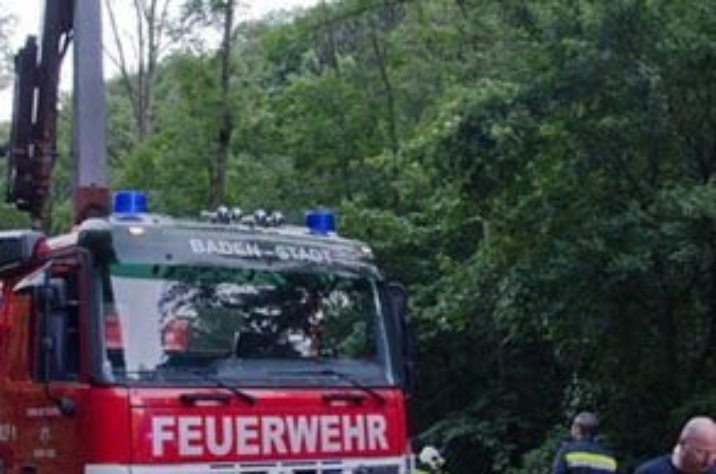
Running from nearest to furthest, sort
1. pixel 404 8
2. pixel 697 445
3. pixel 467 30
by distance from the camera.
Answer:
pixel 697 445 → pixel 467 30 → pixel 404 8

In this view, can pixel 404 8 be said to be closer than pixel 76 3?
No

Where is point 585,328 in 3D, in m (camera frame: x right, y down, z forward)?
(2.40, 0.97, 12.92)

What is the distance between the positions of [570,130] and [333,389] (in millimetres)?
5727

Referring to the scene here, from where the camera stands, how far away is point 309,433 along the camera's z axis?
7423 millimetres

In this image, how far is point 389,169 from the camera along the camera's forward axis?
1842 cm

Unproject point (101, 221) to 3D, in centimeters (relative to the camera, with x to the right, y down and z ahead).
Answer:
(-159, -10, 747)

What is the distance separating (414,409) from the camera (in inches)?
724

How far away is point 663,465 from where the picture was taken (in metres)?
6.02

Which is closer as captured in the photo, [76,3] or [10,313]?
[10,313]

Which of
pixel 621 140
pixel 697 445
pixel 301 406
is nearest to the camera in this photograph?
pixel 697 445

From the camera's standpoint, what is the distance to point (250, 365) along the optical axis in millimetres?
7438

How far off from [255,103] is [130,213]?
1585 cm

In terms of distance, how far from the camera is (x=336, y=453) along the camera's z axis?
298 inches

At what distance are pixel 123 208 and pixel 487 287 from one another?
6.96 metres

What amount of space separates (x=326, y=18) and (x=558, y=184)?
11.6 m

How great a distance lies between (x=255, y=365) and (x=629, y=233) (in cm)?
584

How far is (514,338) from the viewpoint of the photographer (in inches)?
569

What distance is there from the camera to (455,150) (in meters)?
12.9

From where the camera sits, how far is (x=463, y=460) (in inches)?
675

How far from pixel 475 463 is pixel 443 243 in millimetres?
3239

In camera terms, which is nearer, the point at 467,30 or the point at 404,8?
the point at 467,30

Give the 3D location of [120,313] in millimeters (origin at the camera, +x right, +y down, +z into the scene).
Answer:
(-1402, 455, 7111)
